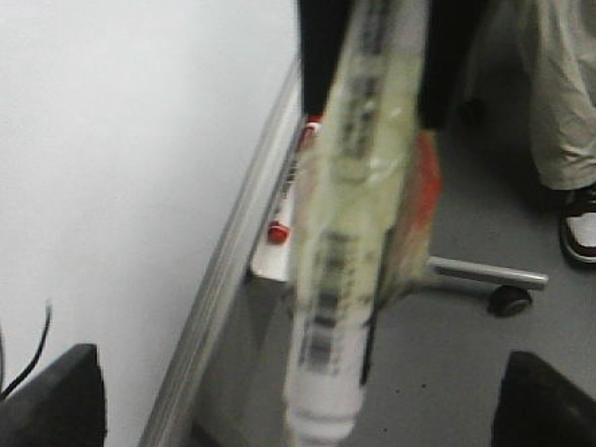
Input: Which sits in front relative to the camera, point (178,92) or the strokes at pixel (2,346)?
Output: Pretty sure it's the strokes at pixel (2,346).
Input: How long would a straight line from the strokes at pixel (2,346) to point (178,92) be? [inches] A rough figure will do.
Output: Looks like 6 in.
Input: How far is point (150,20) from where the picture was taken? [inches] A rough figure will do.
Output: That's 13 in.
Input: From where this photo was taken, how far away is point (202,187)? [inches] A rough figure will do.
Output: The camera is 13 in from point (202,187).
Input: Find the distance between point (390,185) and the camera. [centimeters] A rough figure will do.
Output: Approximately 11 cm.
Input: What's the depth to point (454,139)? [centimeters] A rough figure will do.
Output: The depth is 138 cm.
